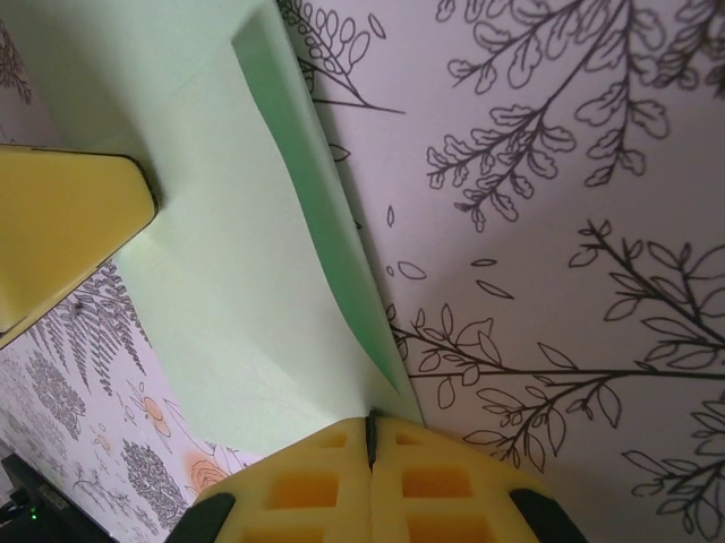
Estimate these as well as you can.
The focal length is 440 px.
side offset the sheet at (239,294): 3.1 centimetres left
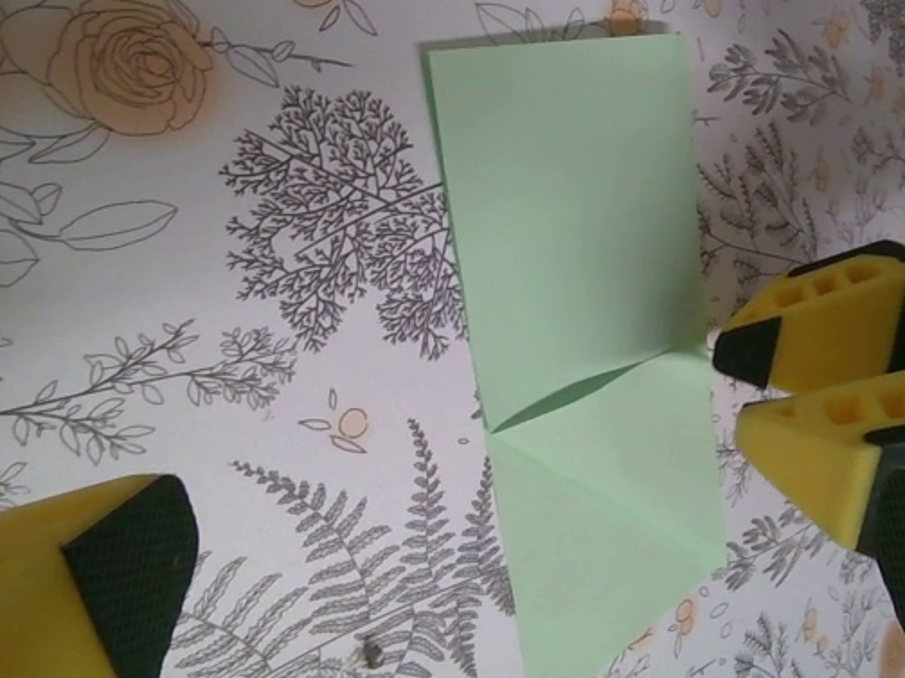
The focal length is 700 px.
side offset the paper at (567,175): 1.2 centimetres right
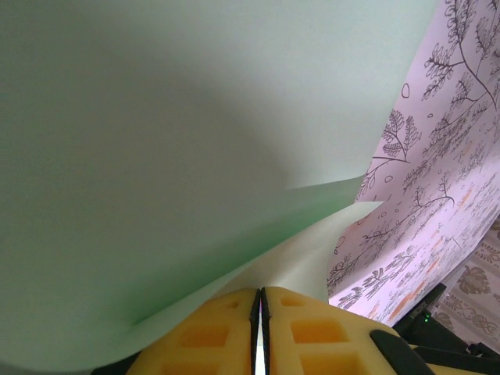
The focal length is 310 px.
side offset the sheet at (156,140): 1.8 centimetres left
